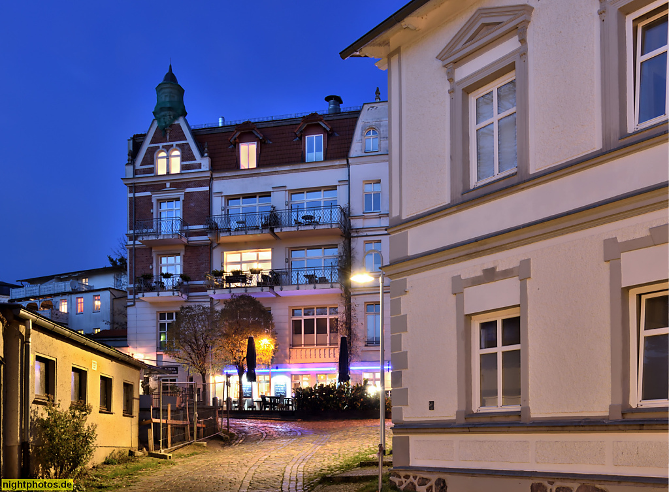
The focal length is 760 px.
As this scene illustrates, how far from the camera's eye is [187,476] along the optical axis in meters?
16.4

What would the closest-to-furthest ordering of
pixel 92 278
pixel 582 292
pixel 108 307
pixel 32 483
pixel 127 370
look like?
1. pixel 582 292
2. pixel 32 483
3. pixel 127 370
4. pixel 108 307
5. pixel 92 278

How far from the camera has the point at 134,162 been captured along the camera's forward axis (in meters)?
46.8

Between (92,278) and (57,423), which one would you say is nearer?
(57,423)

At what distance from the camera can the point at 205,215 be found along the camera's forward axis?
4488cm

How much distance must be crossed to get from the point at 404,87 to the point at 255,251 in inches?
1247

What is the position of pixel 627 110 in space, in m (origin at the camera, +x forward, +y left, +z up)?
(9.50, -3.64, 1.69)

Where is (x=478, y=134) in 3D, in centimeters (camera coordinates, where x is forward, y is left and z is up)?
(1229, -231, 179)

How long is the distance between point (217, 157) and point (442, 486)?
119 feet

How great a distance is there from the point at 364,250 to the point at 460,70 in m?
29.5

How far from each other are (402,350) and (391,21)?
5714mm

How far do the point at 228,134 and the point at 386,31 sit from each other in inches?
1343

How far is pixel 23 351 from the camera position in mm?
14016

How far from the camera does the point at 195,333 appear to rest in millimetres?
40719

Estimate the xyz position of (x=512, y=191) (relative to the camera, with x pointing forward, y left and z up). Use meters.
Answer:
(11.04, -2.57, 0.79)

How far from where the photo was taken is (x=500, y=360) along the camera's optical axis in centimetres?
1131

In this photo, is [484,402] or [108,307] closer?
[484,402]

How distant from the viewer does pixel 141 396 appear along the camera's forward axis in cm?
2452

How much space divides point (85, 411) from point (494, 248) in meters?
10.0

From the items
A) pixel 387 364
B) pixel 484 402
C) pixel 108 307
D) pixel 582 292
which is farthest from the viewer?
pixel 108 307

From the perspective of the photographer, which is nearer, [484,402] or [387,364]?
[484,402]

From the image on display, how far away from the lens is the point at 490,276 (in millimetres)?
11406

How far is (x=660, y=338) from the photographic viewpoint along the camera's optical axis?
8.91m
